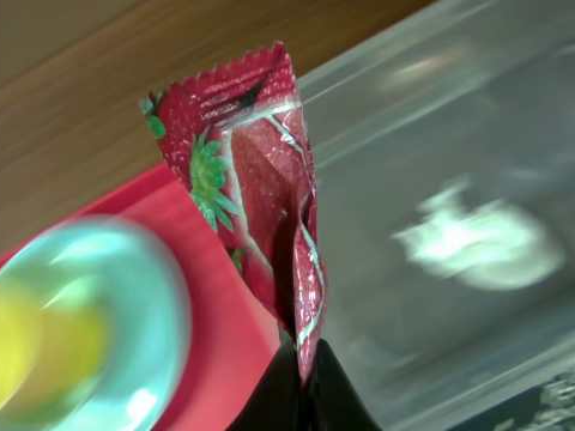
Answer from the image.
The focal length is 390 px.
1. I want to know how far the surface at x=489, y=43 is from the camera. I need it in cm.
25.7 cm
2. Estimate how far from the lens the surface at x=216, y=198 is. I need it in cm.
7.9 cm
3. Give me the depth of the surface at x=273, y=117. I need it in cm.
7.8 cm
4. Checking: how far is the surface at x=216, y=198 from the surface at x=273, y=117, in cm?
2.0 cm
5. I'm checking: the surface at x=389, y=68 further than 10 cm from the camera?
yes
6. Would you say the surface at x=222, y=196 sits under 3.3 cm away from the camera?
no
